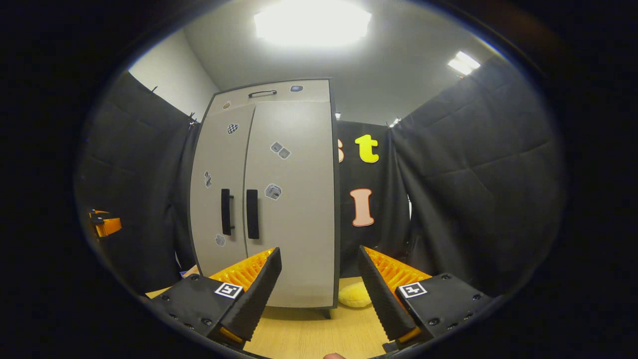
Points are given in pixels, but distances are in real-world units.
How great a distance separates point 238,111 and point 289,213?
489mm

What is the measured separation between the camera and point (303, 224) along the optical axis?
17.71 inches

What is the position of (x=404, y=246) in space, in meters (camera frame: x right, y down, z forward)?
(0.676, 0.568, 1.044)

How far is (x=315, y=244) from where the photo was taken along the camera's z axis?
43.9cm

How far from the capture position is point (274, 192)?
466 millimetres

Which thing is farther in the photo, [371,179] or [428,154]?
[371,179]

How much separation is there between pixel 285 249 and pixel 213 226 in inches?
10.58

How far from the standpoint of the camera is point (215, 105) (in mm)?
530

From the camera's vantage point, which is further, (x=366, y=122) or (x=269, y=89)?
(x=366, y=122)

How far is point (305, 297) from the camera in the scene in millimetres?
401

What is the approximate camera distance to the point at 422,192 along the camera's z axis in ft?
3.115

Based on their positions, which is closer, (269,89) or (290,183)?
(290,183)

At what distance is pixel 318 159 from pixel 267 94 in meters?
0.399

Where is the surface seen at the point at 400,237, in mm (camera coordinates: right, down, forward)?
(638, 482, 1071)

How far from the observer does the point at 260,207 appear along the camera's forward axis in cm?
46.0

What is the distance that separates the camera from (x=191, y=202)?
0.436 metres

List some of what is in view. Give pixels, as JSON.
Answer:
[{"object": "dark cloth wall", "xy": [473, 189]}]

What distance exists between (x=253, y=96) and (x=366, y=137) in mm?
1040
